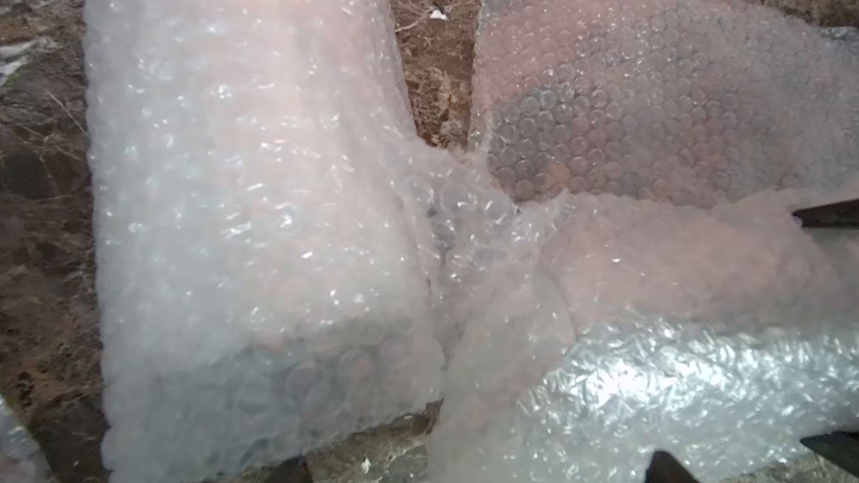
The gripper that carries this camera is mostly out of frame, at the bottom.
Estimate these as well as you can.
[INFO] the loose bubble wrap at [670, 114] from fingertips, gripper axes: 107 mm to the right, then 36 mm up, then 175 mm forward
